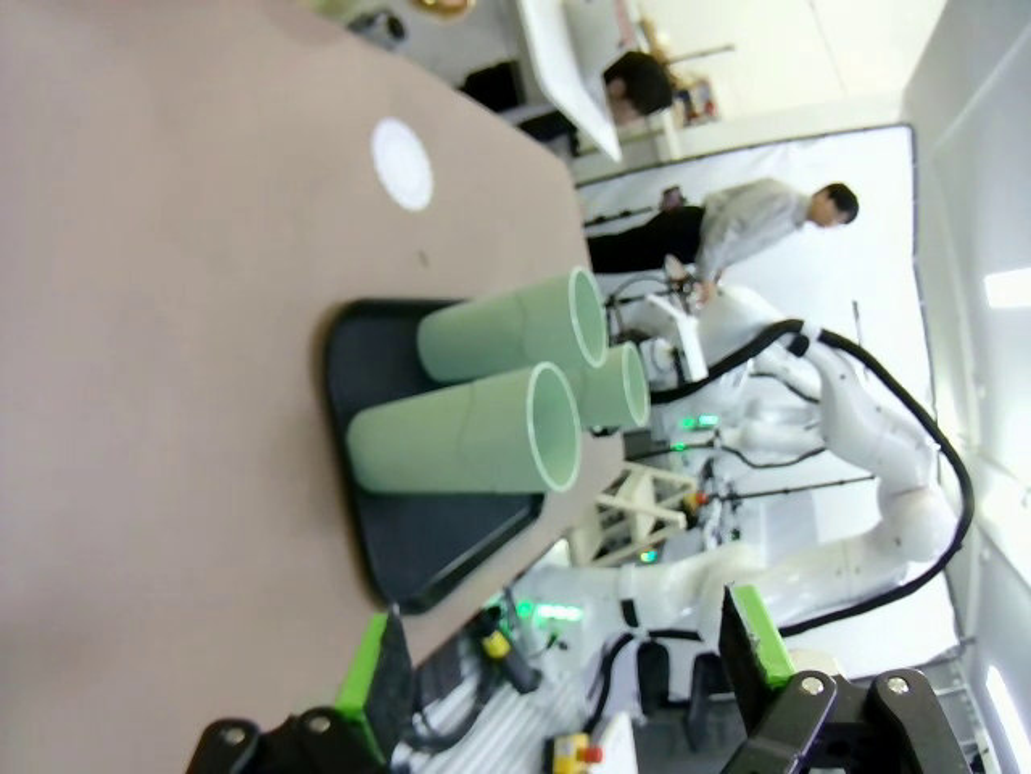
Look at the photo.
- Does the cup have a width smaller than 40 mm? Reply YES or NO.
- NO
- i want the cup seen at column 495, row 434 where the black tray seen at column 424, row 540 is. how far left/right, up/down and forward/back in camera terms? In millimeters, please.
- left: 68 mm / down: 103 mm / forward: 139 mm
